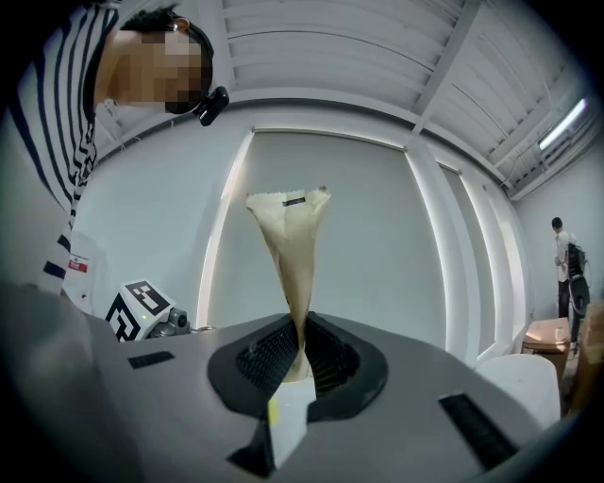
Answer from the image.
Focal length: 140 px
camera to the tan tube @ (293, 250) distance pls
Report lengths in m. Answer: 0.081 m
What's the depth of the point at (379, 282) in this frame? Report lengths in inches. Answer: 28.3 in
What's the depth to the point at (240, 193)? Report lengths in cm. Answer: 84.6 cm
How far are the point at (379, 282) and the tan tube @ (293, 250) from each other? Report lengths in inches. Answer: 31.6 in
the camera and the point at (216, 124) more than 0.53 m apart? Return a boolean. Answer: true
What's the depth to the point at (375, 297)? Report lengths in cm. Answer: 69.0 cm
